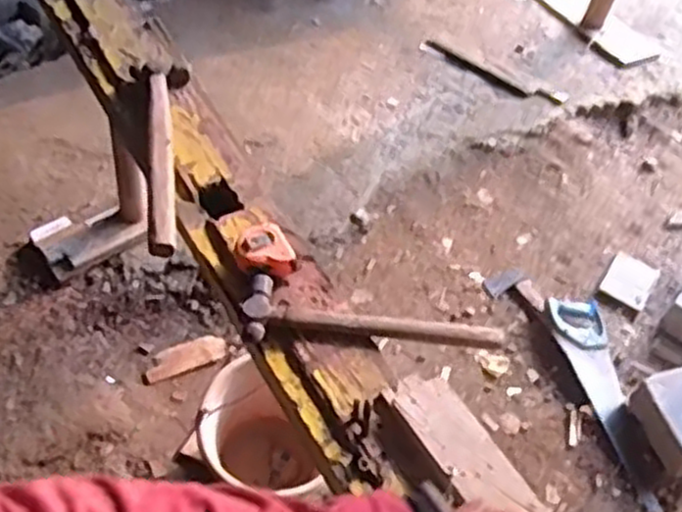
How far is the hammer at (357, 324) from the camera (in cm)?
83.6
